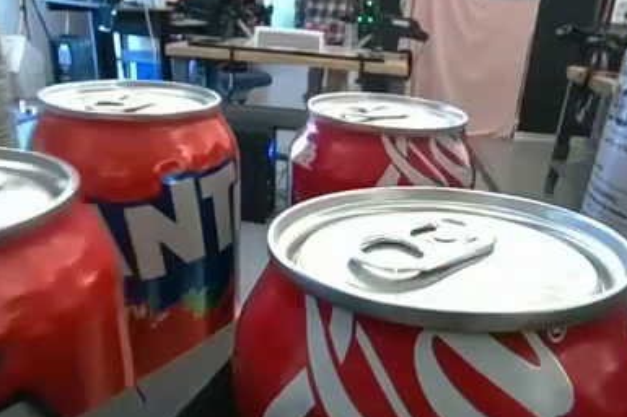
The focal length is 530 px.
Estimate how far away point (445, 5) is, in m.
4.505
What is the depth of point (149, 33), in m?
3.009
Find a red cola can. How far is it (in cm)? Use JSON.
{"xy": [447, 372], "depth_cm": 6.1}
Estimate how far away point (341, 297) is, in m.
0.064
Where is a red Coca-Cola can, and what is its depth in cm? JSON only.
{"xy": [381, 140], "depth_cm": 15.9}
